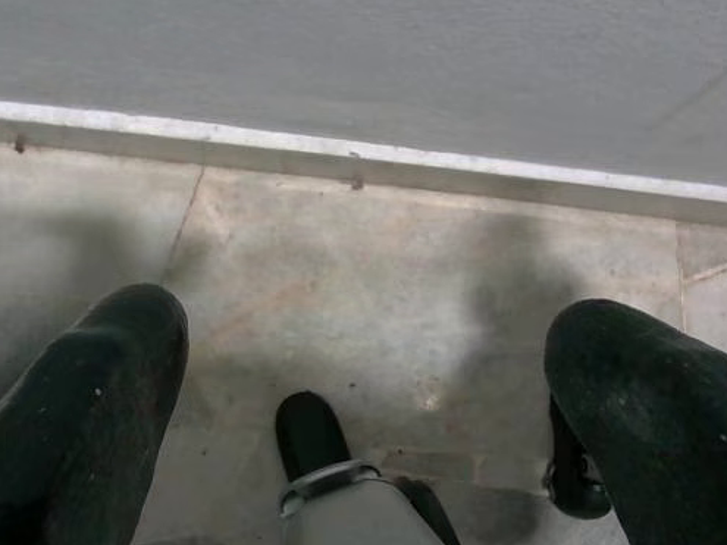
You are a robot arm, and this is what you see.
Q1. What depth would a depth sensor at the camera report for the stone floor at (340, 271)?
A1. 65.2 centimetres

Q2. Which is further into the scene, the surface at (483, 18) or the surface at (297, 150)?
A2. The surface at (297, 150)

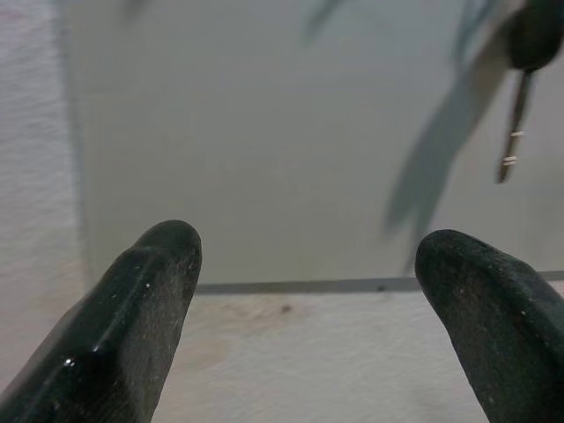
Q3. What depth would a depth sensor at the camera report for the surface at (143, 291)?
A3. 6.5 centimetres

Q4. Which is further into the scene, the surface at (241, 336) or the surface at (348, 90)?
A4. The surface at (241, 336)

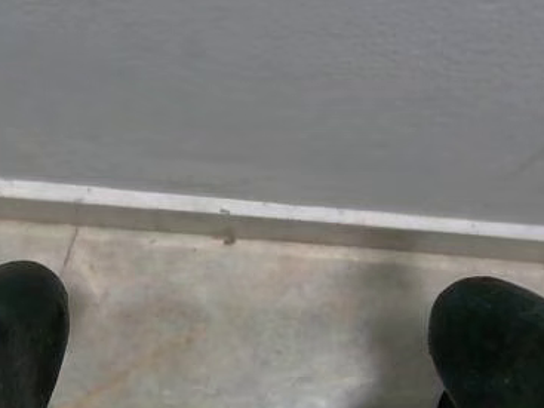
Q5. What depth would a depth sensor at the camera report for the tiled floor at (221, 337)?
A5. 64.6 centimetres

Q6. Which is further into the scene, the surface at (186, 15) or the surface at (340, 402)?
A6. The surface at (340, 402)

